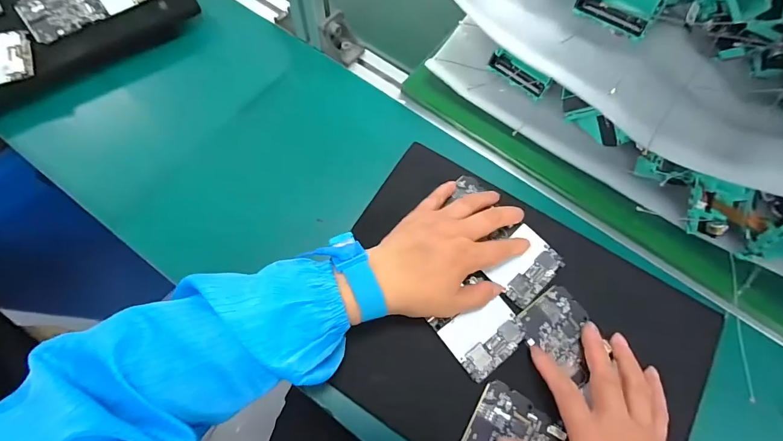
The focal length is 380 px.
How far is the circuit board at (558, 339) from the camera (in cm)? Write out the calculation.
Opposite edges: (521, 312), (586, 383)
Actual size: about 8.8 cm
Size in the image = sqrt((586 - 521)^2 + (383 - 312)^2) = 96 px
Distance = focal length * actual size / size in the image = 380 * 8.8 / 96 = 34.8 cm
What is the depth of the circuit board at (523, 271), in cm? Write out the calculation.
Opposite edges: (490, 234), (544, 289)
Actual size: about 7.3 cm
Size in the image = sqrt((544 - 490)^2 + (289 - 234)^2) = 77 px
Distance = focal length * actual size / size in the image = 380 * 7.3 / 77 = 36.0 cm
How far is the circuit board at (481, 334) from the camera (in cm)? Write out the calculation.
Opposite edges: (430, 318), (480, 382)
Actual size: about 7.3 cm
Size in the image = sqrt((480 - 430)^2 + (382 - 318)^2) = 81 px
Distance = focal length * actual size / size in the image = 380 * 7.3 / 81 = 34.2 cm
